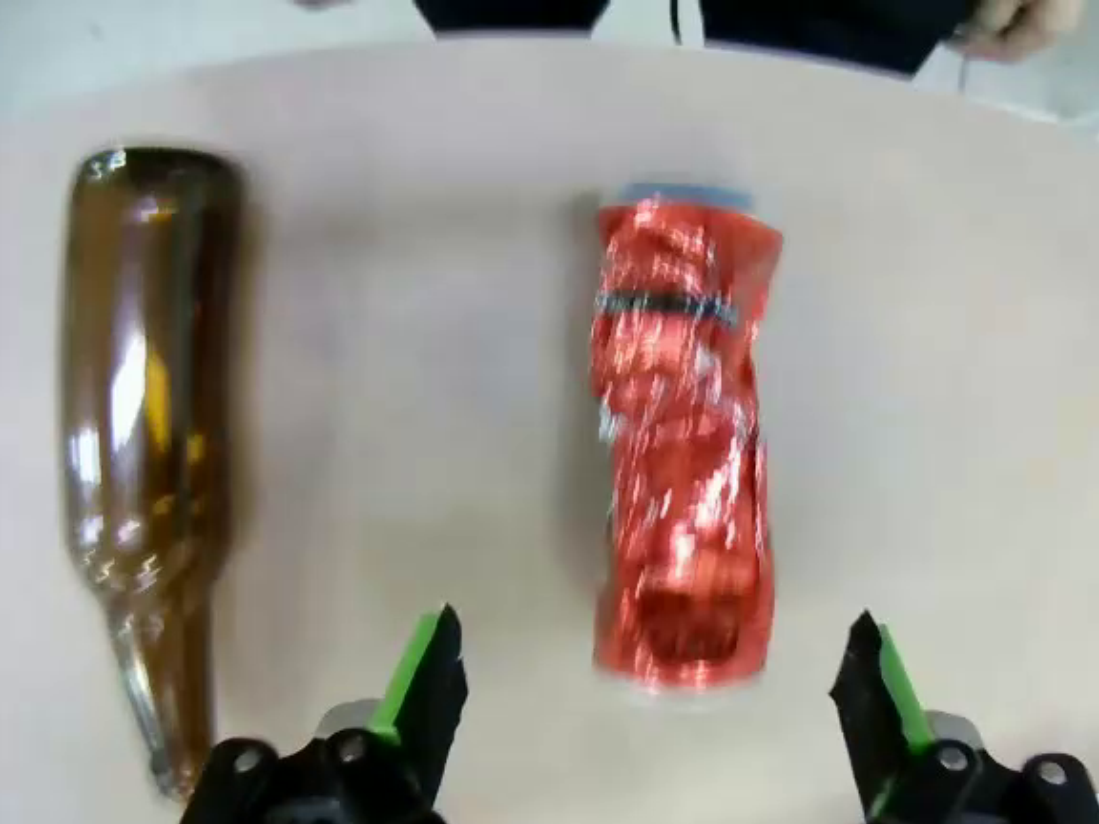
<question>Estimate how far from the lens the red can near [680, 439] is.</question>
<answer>Estimated at 17.1 centimetres.</answer>
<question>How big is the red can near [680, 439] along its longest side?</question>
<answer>Around 12.2 centimetres, longest side.</answer>
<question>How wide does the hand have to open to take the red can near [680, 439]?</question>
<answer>Approximately 4.1 centimetres.</answer>
